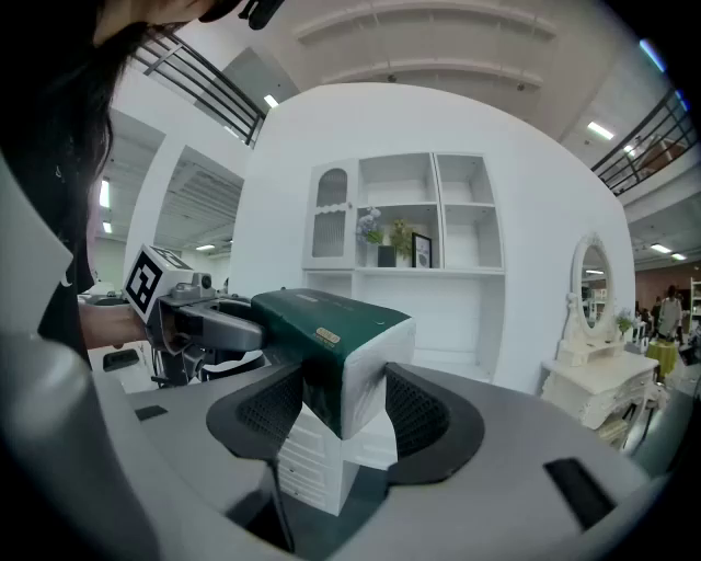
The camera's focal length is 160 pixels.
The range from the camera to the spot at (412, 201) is 0.966 m.
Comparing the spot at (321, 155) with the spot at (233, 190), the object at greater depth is the spot at (233, 190).
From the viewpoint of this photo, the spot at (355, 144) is 1.118 m away.
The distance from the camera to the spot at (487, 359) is 0.637 m.
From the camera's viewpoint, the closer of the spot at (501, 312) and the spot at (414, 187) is the spot at (501, 312).
